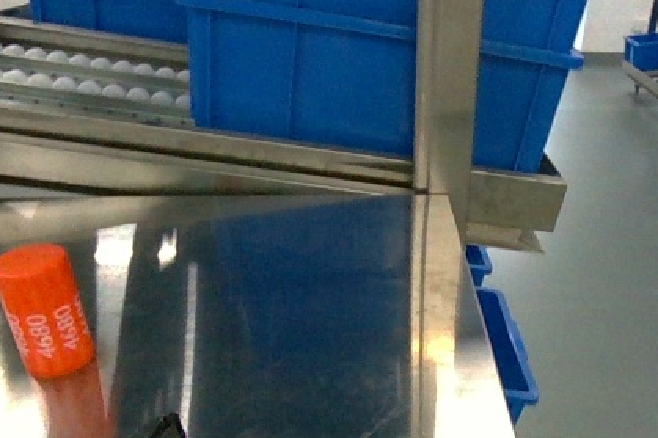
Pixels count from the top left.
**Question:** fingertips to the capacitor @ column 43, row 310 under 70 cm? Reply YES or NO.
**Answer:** YES

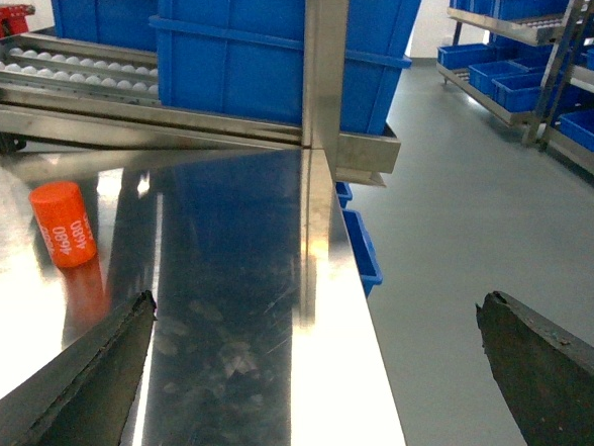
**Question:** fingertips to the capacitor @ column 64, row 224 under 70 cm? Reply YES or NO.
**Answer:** YES

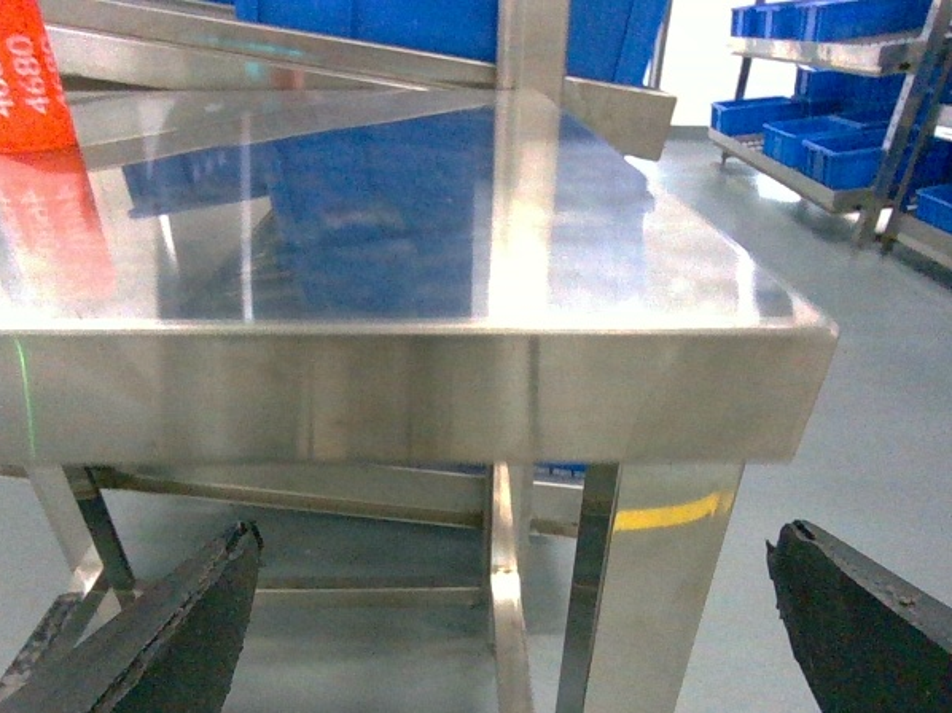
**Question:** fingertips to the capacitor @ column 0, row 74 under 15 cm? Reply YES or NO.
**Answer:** NO

